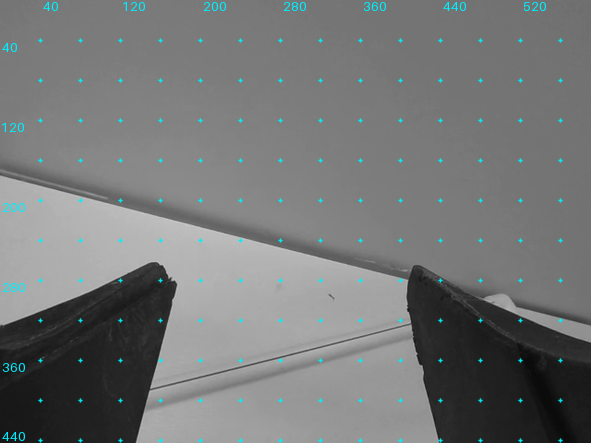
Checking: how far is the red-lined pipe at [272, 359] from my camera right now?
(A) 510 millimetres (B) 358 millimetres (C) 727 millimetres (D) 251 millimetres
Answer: A
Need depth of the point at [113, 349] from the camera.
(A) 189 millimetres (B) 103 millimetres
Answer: B
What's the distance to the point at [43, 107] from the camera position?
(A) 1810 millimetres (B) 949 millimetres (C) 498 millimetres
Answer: C
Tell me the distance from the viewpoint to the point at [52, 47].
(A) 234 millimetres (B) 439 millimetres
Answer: B
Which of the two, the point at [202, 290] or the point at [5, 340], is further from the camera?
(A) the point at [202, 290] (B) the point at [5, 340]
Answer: A
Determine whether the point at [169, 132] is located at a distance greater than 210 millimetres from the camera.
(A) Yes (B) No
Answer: A
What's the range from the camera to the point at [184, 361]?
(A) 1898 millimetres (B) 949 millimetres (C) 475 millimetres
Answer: C
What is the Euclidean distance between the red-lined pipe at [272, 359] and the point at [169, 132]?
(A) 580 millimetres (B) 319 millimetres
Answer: B
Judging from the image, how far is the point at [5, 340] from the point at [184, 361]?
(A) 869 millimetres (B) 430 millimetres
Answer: B
